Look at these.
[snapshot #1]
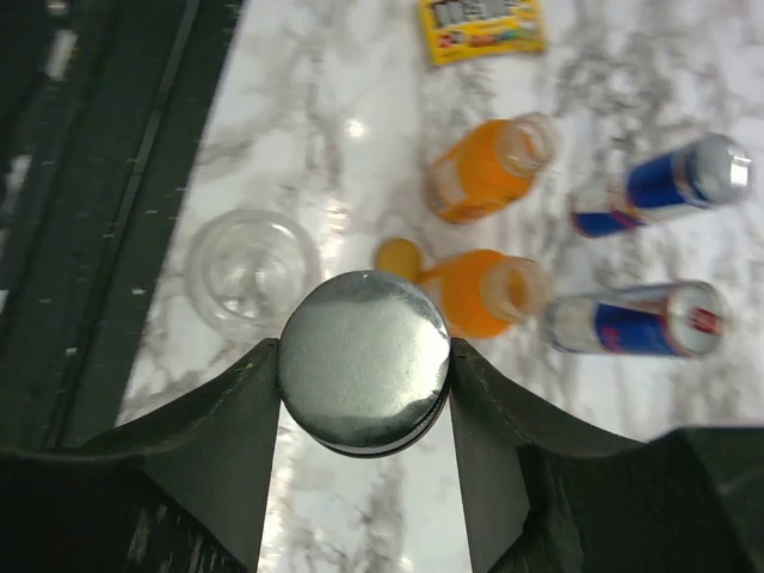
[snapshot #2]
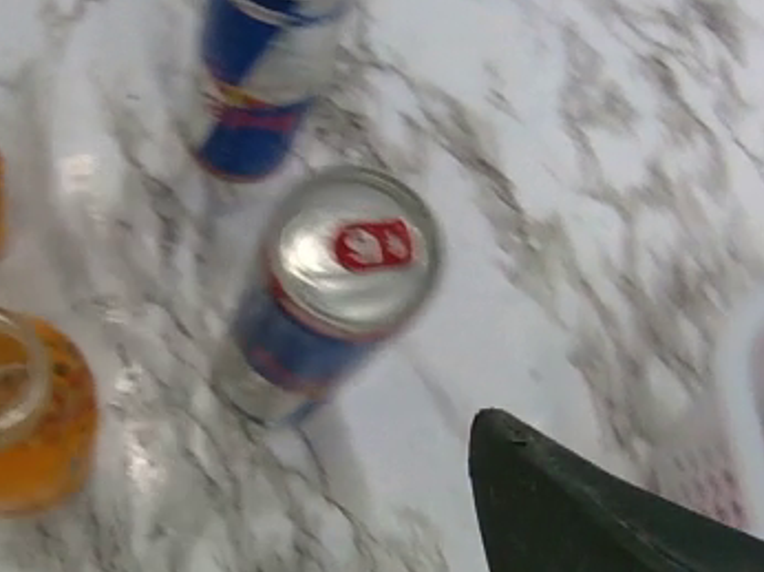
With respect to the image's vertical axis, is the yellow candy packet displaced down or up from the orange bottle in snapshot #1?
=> Up.
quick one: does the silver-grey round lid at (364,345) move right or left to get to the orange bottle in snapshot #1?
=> Right.
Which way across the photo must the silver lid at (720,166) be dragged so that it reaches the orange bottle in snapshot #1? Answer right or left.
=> Left.
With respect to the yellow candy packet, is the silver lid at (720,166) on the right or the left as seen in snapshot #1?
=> Right.
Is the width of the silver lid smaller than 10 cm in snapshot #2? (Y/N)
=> Y.
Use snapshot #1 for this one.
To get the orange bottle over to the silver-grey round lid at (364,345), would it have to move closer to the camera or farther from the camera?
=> Closer.
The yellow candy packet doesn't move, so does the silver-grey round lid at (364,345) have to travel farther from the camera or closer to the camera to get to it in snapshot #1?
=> Farther.
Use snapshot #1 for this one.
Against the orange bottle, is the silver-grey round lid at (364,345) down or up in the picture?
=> Down.
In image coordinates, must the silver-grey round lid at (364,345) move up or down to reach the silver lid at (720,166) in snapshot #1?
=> Up.
